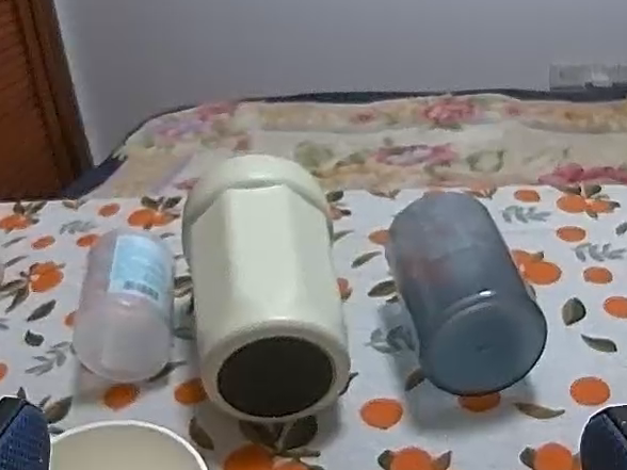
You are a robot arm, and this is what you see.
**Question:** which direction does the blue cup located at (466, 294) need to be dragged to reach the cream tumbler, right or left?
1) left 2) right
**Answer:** 1) left

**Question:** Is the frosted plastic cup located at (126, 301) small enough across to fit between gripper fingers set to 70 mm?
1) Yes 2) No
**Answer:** 1) Yes

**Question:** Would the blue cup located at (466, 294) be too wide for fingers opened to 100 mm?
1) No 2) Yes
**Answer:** 1) No

